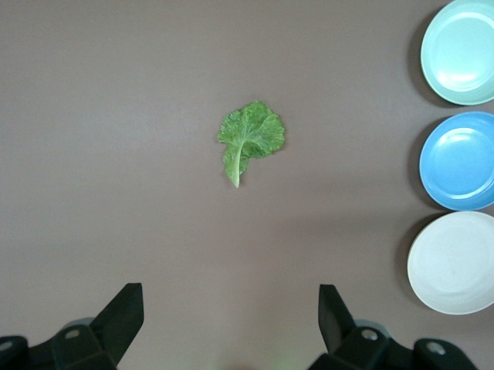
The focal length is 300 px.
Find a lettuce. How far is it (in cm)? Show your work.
Pixel: (252, 130)
Edges: (223, 159), (273, 112)
Size in the image = √((273 - 223)² + (159 - 112)²) = 69 px
Physical size ≈ 13.8 cm
Distance from the camera = focal length · physical size / size in the image = 300 · 13.8 / 69 = 60.0 cm
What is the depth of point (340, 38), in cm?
58.4
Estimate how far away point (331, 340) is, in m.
0.125
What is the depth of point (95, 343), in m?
0.099
